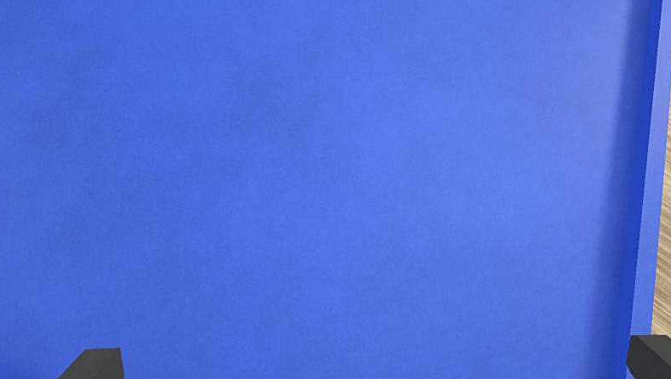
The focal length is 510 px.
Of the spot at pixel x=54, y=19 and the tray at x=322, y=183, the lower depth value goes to the tray at x=322, y=183.
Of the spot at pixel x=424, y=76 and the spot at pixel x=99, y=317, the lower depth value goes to the spot at pixel x=99, y=317.
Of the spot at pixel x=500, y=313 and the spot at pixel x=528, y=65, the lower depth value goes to the spot at pixel x=500, y=313.
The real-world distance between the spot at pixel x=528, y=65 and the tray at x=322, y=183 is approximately 8 cm.
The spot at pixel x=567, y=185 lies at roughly 15 cm from the camera.
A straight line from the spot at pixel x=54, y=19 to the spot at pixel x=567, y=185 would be 18 cm long.
